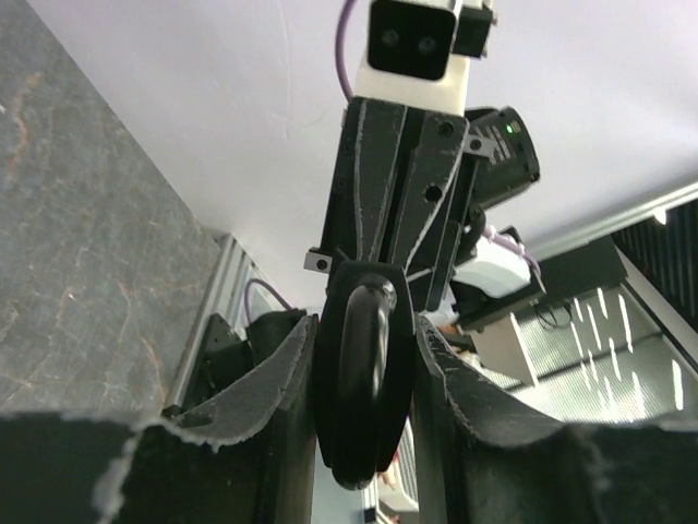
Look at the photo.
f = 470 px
Which is farther away in this picture, the surface at [34, 321] or the surface at [64, 81]? The surface at [64, 81].
Compute the depth difference, the surface at [602, 155] minus the surface at [349, 195]. [inches] 22.2 in.
What is the depth value of the surface at [669, 201], in inches? 33.3 in.
Quick one: depth of the surface at [465, 228], in inches? 14.6 in.
Please determine how far apart the surface at [602, 155] and the surface at [64, 81] are. [inches] 32.5 in.
In this image, is the surface at [662, 197] over 20 in away from the camera? Yes.
Any idea how far the surface at [34, 321] is from the surface at [465, 228], in inches? 15.1 in.
